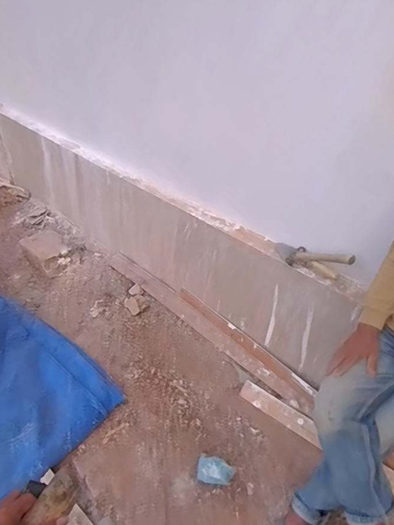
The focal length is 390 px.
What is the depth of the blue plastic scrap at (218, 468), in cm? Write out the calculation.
Edges: (196, 469), (235, 469)
True size across the line of sight: about 15.1 cm
Size in the image = 235 - 196 = 39 px
Depth = focal length * true size / size in the image = 390 * 15.1 / 39 = 151.0 cm
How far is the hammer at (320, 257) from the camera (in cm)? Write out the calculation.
Edges: (286, 257), (355, 257)
True size across the line of sight: about 26.5 cm
Size in the image = 355 - 286 = 69 px
Depth = focal length * true size / size in the image = 390 * 26.5 / 69 = 149.8 cm
